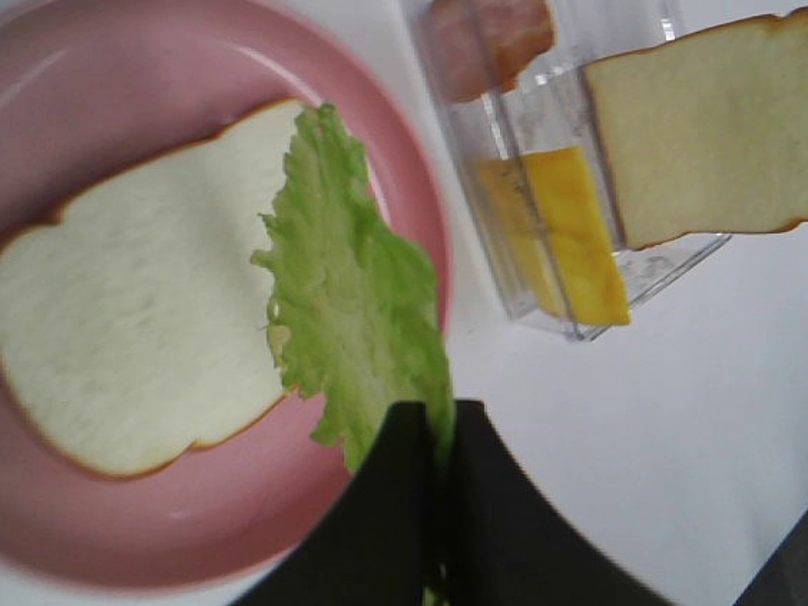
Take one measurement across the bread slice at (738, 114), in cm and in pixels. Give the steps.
Physical size ≈ 10.0 cm
Endpoints: (718, 27), (766, 231)
Size in pixels = √((766 − 718)² + (231 − 27)²) = 210 px
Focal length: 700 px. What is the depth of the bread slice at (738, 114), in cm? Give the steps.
Distance from the camera = focal length × physical size / size in pixels = 700 × 10.0 / 210 = 33.3 cm
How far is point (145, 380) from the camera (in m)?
0.242
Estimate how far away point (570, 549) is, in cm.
7.5
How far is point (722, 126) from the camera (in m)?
0.347
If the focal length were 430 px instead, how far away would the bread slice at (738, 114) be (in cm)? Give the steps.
Distance from the camera = focal length × physical size / size in pixels = 430 × 10.0 / 210 = 20.5 cm
